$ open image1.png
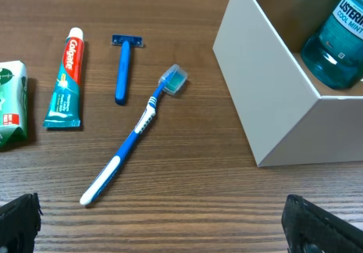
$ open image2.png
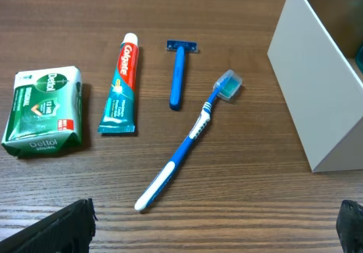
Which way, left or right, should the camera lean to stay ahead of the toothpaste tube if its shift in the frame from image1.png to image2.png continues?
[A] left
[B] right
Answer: B
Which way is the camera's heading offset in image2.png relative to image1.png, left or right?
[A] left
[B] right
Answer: A
